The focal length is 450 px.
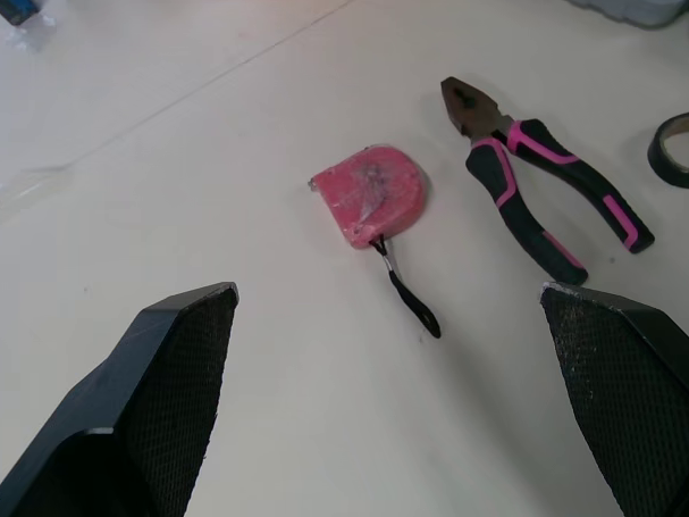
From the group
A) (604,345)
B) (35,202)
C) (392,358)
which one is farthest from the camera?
(35,202)

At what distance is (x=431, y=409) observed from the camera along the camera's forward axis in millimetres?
210

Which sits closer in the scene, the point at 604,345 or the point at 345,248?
the point at 604,345

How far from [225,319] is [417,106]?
237mm

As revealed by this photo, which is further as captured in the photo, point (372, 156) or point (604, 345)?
point (372, 156)

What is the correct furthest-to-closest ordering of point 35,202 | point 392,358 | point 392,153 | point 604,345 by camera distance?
point 35,202
point 392,153
point 392,358
point 604,345

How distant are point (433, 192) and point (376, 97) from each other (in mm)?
89

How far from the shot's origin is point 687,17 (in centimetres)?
26.5

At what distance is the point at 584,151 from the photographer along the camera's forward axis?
24.7cm

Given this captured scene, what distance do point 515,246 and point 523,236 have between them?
0.010 meters

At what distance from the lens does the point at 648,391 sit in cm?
6.6

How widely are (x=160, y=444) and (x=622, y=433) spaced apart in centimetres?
7.4

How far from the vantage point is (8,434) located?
266mm

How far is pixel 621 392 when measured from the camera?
2.87 inches

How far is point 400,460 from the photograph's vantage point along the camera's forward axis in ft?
0.668

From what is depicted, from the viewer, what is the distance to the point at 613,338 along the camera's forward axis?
0.247 feet

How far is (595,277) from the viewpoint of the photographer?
0.217 meters

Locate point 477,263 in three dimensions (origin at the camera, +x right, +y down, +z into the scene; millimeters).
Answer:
(71, 2, 236)

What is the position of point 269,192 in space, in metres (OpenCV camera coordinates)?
(-0.049, -0.043, 0.293)

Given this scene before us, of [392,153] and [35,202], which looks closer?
[392,153]

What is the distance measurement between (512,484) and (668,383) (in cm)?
15.0

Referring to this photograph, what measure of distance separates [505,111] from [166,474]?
27.1 centimetres

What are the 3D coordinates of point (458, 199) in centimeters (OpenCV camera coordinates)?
(6.5, -3.4, 25.5)
